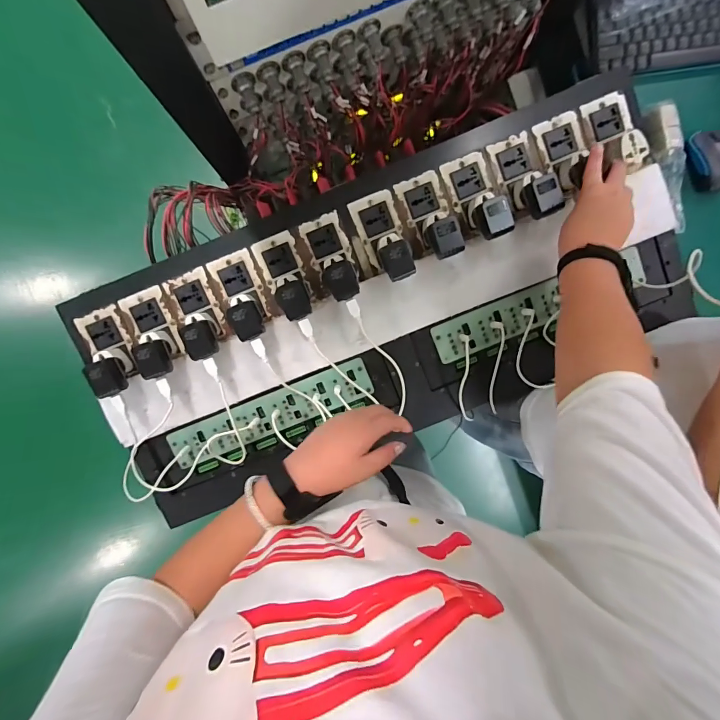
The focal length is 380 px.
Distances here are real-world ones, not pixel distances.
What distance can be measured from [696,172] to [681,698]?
2.314ft

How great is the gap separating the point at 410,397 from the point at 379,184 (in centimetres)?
31.4

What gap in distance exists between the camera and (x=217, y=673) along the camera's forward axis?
0.217 meters

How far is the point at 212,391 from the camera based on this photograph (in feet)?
1.859

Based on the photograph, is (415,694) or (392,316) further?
(392,316)

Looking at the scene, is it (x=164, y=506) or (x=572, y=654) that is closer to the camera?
(x=572, y=654)

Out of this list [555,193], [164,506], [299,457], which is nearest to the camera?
[299,457]

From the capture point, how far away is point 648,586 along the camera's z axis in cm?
19.2

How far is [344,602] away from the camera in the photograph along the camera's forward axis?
0.251m

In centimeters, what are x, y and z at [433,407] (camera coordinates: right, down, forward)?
(11.4, 7.3, 58.3)

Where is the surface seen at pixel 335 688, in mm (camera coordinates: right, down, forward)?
(-14, 180, 208)

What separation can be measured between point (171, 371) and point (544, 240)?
0.565 m

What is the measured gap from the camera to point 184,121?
18.95 inches

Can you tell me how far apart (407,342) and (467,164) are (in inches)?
10.48

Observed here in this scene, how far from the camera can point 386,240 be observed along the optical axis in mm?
515

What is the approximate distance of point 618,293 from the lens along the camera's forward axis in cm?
40.5

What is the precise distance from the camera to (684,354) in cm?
42.2

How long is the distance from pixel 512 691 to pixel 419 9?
0.659m

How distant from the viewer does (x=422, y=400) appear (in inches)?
22.87

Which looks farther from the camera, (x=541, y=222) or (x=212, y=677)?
(x=541, y=222)

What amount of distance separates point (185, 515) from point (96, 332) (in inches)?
12.62

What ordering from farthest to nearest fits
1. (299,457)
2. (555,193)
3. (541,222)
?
(541,222)
(555,193)
(299,457)

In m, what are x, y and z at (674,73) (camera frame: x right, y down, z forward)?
(0.476, -0.432, 0.572)
